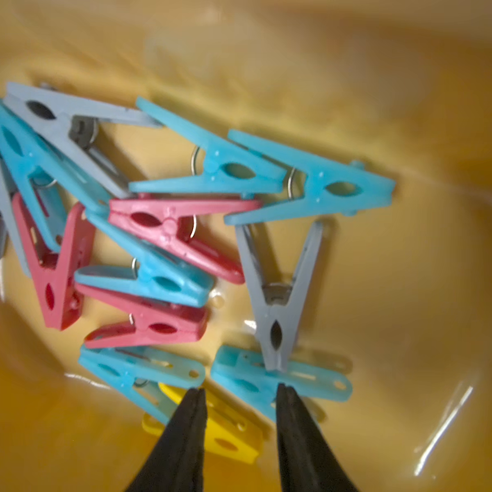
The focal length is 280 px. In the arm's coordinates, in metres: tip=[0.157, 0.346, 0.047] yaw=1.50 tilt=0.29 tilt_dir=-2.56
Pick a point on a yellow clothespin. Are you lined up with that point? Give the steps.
Yellow clothespin: at (232, 436)
Where the gripper would land: (252, 365)
Gap right in the picture ≈ -0.008 m
Gap up in the picture ≈ -0.035 m
Picture right, in the arm's axes = (cos(yaw), sin(yaw)) = (cos(1.50), sin(1.50)) = (0.071, 0.997)
Picture up, in the arm's axes = (-sin(yaw), cos(yaw)) = (-0.997, 0.071)
Move = gap right × picture right + gap up × picture up = -0.008 × (0.071, 0.997) + (-0.035) × (-0.997, 0.071) = (0.034, -0.010) m
Target = tip + move = (0.157, 0.346) + (0.034, -0.010) = (0.191, 0.336) m
Distance to move = √(0.034² + (-0.010)²) = 0.035 m
Lined up (within 0.02 m)? 0.035 ≥ 0.02, so no
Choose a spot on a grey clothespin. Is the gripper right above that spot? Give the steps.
Grey clothespin: at (276, 299)
Where the gripper would land: (252, 365)
Gap right in the picture ≈ 0.009 m
Gap up in the picture ≈ 0.028 m
Picture right, in the arm's axes = (cos(yaw), sin(yaw)) = (cos(1.50), sin(1.50)) = (0.071, 0.997)
Picture up, in the arm's axes = (-sin(yaw), cos(yaw)) = (-0.997, 0.071)
Move = gap right × picture right + gap up × picture up = 0.009 × (0.071, 0.997) + 0.028 × (-0.997, 0.071) = (-0.027, 0.011) m
Target = tip + move = (0.157, 0.346) + (-0.027, 0.011) = (0.130, 0.357) m
Distance to move = √((-0.027)² + 0.011²) = 0.029 m
Lined up (within 0.02 m)? 0.029 ≥ 0.02, so no
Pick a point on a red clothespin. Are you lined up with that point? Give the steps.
Red clothespin: at (52, 267)
Where the gripper would land: (252, 365)
Gap right in the picture ≈ -0.083 m
Gap up in the picture ≈ 0.036 m
Picture right, in the arm's axes = (cos(yaw), sin(yaw)) = (cos(1.50), sin(1.50)) = (0.071, 0.997)
Picture up, in the arm's axes = (-sin(yaw), cos(yaw)) = (-0.997, 0.071)
Move = gap right × picture right + gap up × picture up = -0.083 × (0.071, 0.997) + 0.036 × (-0.997, 0.071) = (-0.042, -0.080) m
Target = tip + move = (0.157, 0.346) + (-0.042, -0.080) = (0.115, 0.266) m
Distance to move = √((-0.042)² + (-0.080)²) = 0.090 m
Lined up (within 0.02 m)? 0.090 ≥ 0.02, so no
